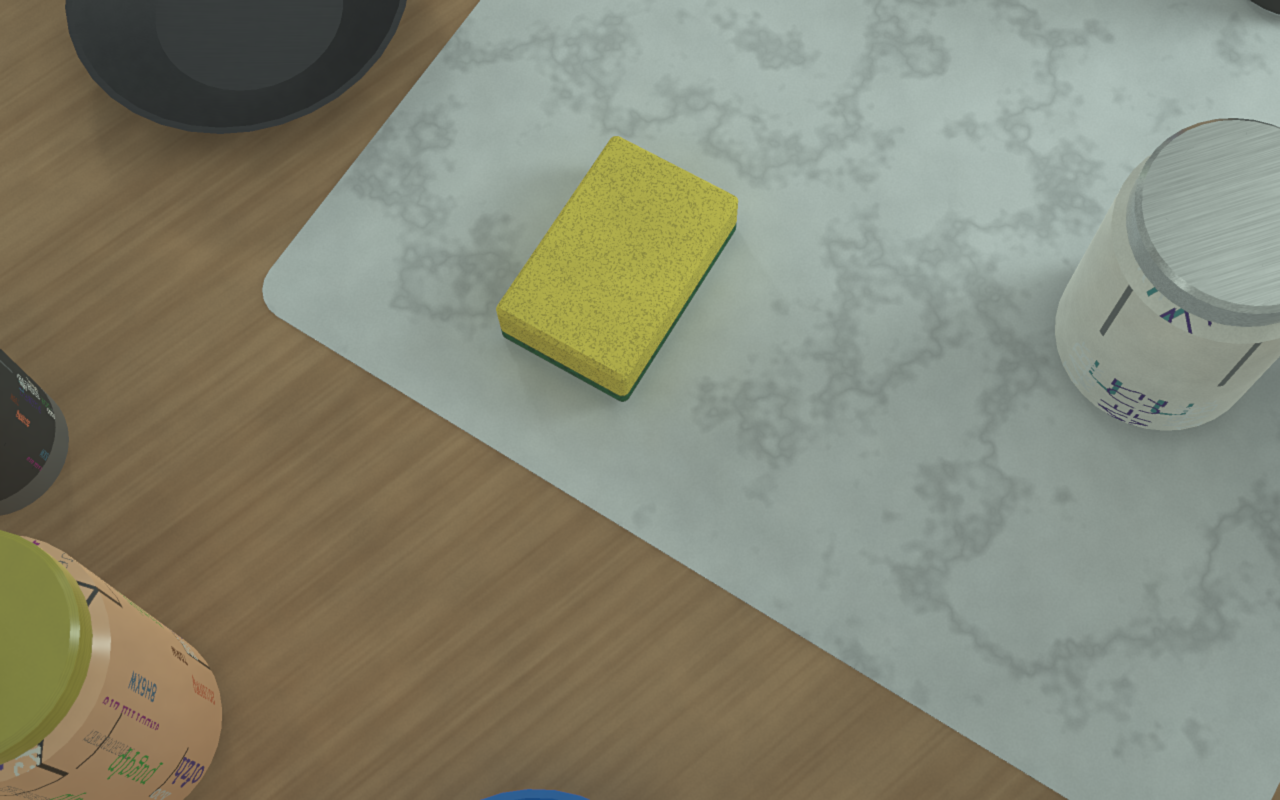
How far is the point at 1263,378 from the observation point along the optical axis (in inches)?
25.25

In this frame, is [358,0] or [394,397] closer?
[394,397]

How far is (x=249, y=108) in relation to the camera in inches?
26.81

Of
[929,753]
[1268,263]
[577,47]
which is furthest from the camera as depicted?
[577,47]

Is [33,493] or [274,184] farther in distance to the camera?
[274,184]

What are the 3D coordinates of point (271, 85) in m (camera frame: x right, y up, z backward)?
(-0.160, 0.136, -0.695)

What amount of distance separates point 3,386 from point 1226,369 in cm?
43.8

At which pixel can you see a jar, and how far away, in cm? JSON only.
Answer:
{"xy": [1181, 281], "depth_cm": 53.2}

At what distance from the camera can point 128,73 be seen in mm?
684

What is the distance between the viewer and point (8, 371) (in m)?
0.59

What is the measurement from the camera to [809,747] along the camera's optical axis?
0.59 m

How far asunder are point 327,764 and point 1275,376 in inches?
15.77

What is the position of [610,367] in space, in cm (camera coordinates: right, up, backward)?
(-1.1, 1.3, -62.0)

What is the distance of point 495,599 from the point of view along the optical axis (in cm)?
61.7

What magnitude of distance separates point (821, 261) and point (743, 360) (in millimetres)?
55

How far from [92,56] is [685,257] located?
0.27m

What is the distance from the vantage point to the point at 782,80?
0.69 meters

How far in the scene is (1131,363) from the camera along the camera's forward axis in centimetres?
58.7
